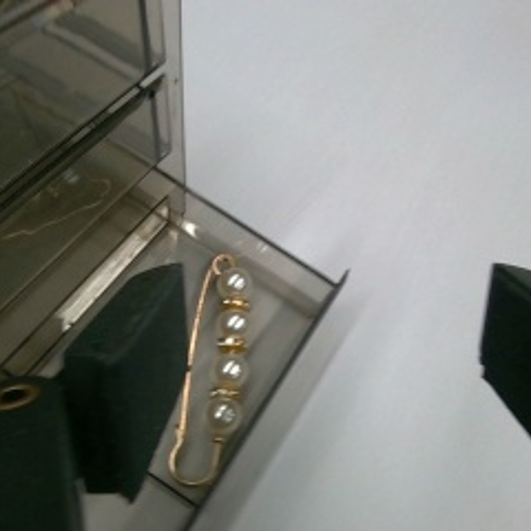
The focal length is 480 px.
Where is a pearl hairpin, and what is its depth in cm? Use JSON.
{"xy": [233, 279], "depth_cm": 17.4}
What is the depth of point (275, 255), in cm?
16.1
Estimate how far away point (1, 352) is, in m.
0.131
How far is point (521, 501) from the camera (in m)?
0.161
